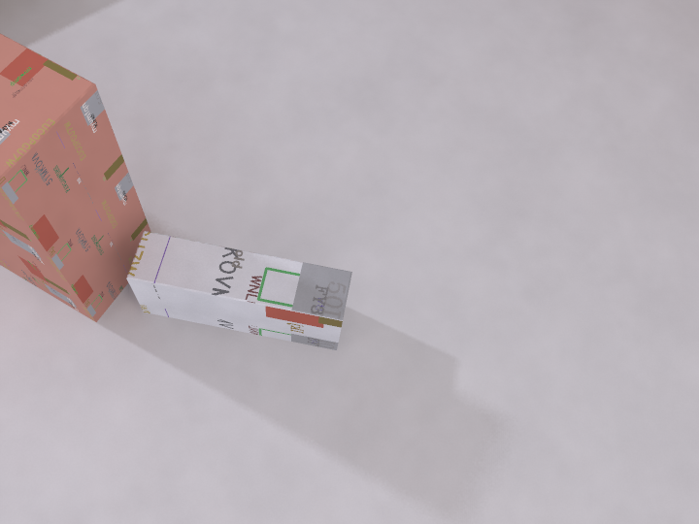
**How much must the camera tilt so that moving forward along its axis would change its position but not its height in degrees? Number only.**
63

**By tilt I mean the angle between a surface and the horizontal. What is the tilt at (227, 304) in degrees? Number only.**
90

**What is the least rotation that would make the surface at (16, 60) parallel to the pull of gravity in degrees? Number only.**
90

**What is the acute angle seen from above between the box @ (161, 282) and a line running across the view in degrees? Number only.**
10

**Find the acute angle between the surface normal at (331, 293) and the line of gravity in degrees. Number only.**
0

